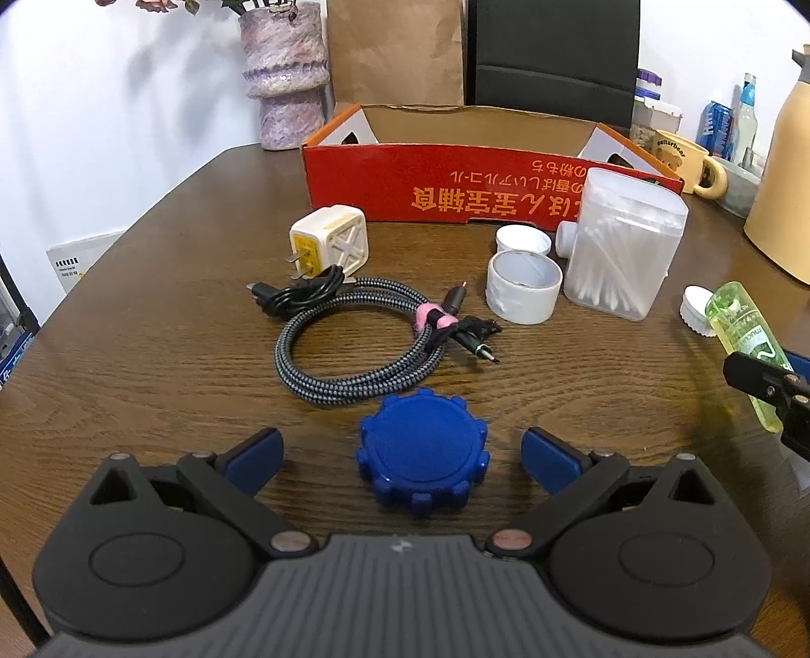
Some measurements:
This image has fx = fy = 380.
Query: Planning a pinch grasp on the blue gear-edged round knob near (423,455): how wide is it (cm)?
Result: 5.1
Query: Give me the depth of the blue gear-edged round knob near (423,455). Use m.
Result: 0.138
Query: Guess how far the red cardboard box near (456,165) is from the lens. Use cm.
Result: 26.6
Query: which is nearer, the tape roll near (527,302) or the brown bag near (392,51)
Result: tape roll
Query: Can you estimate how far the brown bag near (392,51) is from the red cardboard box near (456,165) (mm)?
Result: 352
